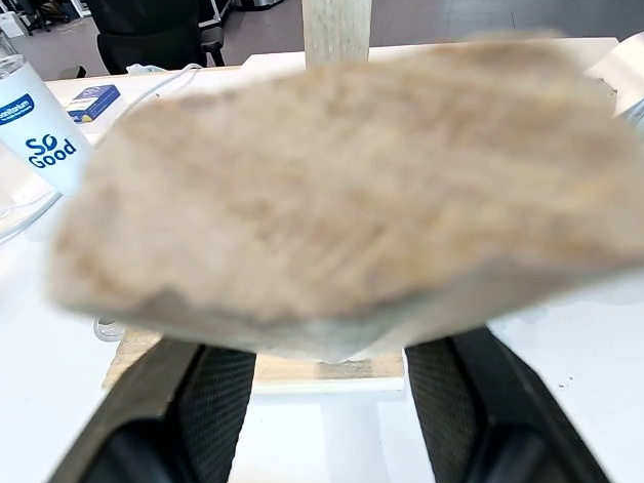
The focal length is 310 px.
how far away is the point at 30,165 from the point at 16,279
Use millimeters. Approx. 154mm.
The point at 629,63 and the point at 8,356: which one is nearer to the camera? The point at 629,63.
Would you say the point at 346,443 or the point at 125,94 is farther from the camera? The point at 125,94.
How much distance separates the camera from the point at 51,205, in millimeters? Approx. 432mm.
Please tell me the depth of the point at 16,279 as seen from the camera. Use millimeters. Approx. 350mm.
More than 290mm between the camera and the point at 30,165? Yes.
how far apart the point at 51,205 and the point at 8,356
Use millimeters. Approx. 226mm.
